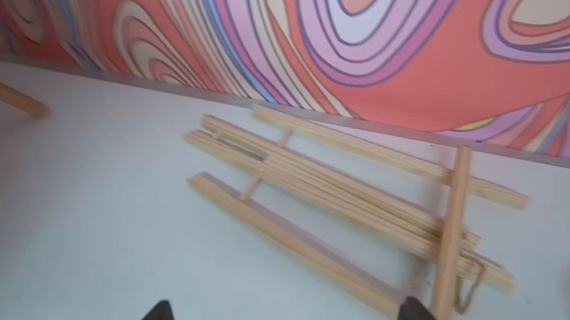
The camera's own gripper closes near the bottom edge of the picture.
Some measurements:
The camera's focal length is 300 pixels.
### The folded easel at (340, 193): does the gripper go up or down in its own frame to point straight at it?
down

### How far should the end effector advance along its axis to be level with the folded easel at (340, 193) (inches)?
9.2 inches

